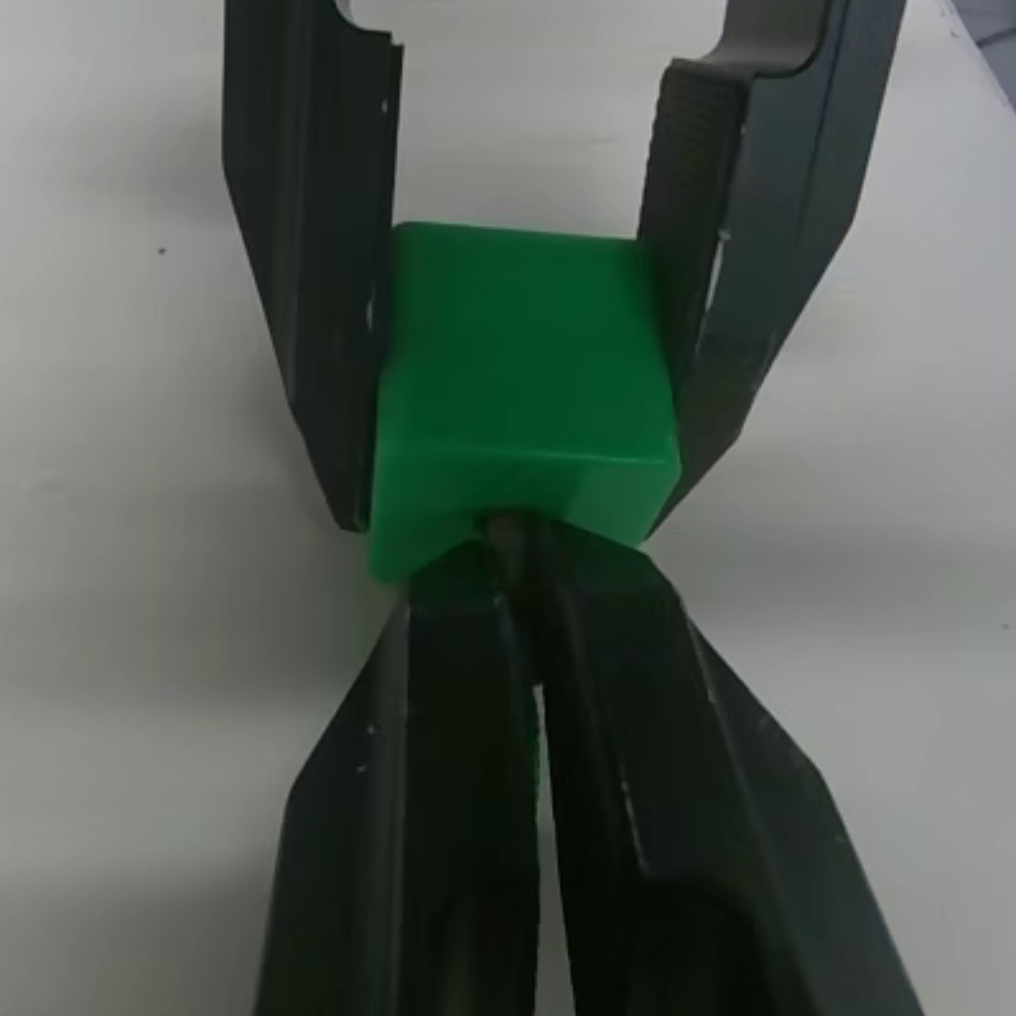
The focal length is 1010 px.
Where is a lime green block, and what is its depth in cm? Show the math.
Location: (525, 385)
Edges: (381, 401), (673, 418)
Size in the image = √((673 − 381)² + (418 − 401)²) = 292 px
Actual size ≈ 2.6 cm
Distance from the camera = focal length × actual size ÷ size in the image = 1010 × 2.6 ÷ 292 = 9.0 cm
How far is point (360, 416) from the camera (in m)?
0.094
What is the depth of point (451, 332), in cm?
9.4
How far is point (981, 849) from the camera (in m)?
0.103
